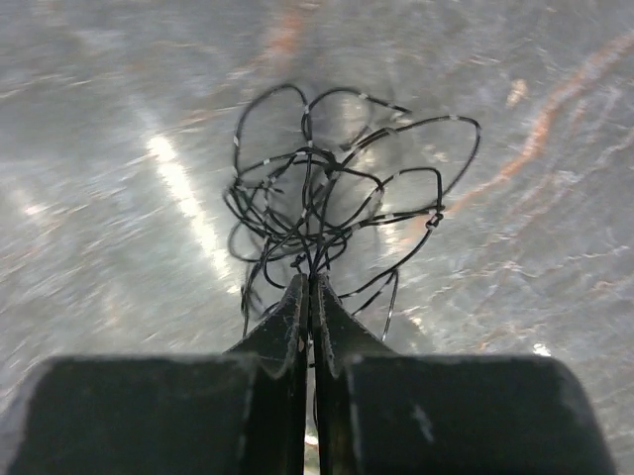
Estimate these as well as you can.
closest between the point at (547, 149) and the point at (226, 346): point at (547, 149)
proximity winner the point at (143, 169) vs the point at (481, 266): point at (143, 169)
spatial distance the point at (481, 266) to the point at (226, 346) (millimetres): 140
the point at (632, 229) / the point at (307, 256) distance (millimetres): 159
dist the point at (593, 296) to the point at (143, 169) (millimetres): 233
